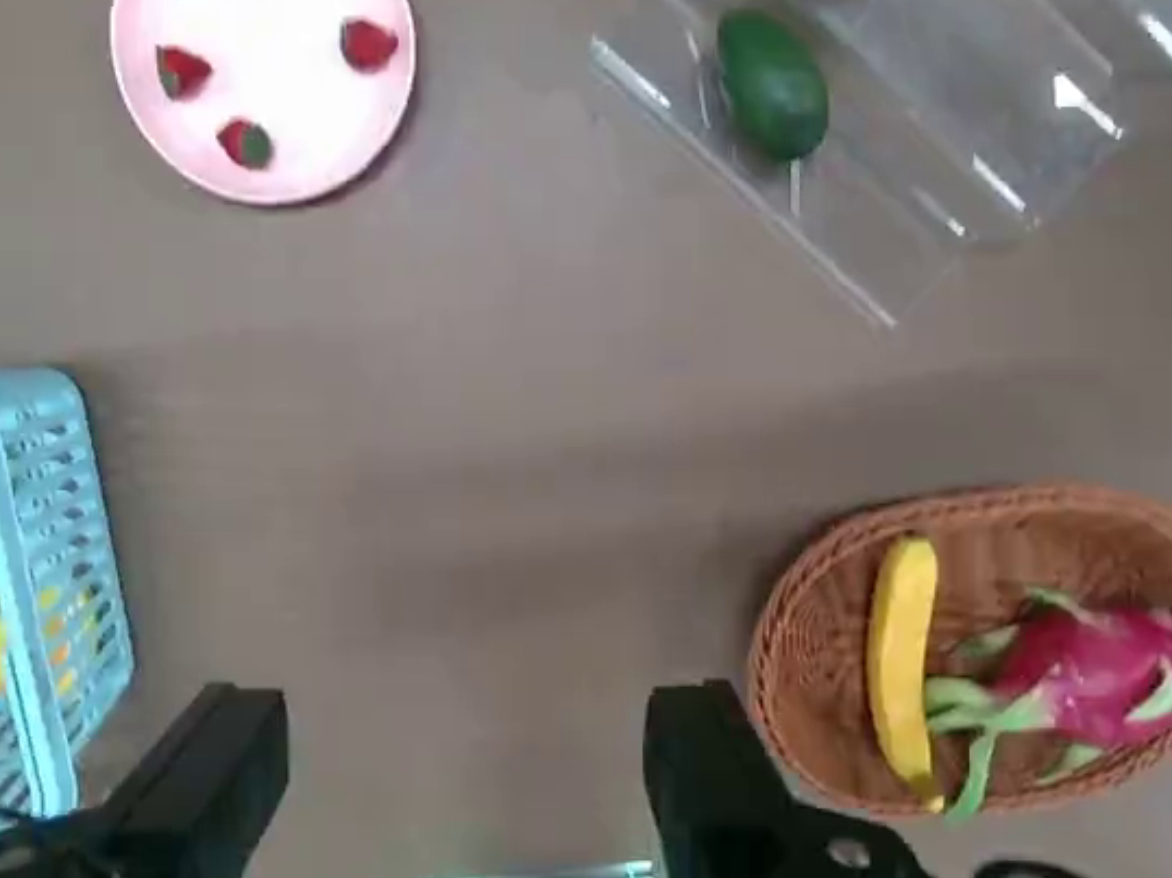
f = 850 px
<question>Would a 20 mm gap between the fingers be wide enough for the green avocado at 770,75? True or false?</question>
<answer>False.</answer>
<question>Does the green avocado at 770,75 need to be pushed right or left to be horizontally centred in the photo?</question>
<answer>left</answer>
